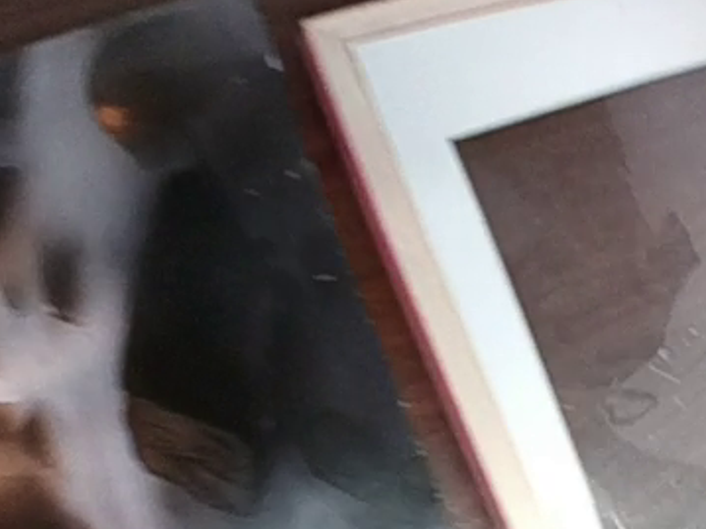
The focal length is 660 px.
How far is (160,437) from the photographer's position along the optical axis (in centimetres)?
23.9

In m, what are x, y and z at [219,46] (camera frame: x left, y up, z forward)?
(0.058, 0.091, 0.267)

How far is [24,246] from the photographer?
24.2 cm

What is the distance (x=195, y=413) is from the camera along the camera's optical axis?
0.243 m

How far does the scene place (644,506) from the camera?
271 mm

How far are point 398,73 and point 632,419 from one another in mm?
186

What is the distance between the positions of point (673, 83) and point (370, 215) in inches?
7.07

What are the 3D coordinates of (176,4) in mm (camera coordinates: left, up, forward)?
(79, 112, 268)

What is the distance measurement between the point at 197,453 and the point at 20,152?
5.49 inches

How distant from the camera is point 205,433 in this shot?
242 mm

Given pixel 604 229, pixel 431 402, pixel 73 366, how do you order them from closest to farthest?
pixel 73 366 < pixel 431 402 < pixel 604 229

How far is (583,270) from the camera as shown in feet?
0.927

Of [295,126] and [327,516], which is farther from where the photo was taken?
[295,126]

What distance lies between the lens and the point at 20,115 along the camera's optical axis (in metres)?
0.250

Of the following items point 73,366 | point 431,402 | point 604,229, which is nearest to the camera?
point 73,366

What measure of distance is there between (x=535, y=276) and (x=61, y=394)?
0.657ft

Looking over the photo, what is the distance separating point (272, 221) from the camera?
0.856ft

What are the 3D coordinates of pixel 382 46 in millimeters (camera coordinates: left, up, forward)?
(-12, 92, 268)

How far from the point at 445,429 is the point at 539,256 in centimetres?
8.5

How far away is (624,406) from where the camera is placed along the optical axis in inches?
10.89

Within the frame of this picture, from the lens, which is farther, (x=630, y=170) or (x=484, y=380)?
(x=630, y=170)

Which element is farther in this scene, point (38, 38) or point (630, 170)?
point (630, 170)

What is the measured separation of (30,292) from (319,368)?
0.118 m
